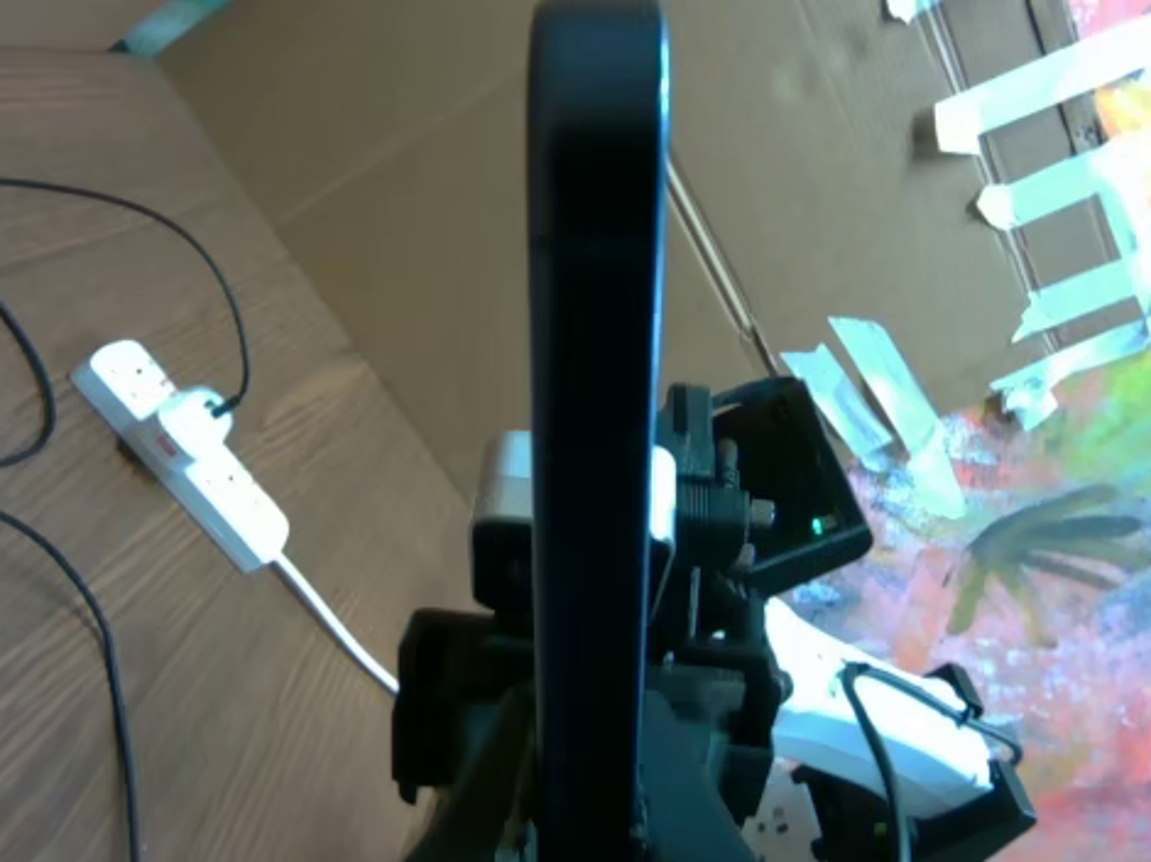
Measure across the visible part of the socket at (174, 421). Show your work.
Real size: about 20.5 cm
Edge pixels: (106, 346), (284, 544)
Size in pixels = sqrt((284 - 106)^2 + (544 - 346)^2) = 266 px
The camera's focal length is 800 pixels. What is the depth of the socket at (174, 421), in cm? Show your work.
Distance = focal length * real size / size in pixels = 800 * 20.5 / 266 = 61.7 cm
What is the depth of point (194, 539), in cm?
62.3
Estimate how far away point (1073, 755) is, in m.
1.236
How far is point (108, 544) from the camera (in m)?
0.550
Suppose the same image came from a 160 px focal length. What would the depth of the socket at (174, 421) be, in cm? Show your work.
Distance = focal length * real size / size in pixels = 160 * 20.5 / 266 = 12.3 cm
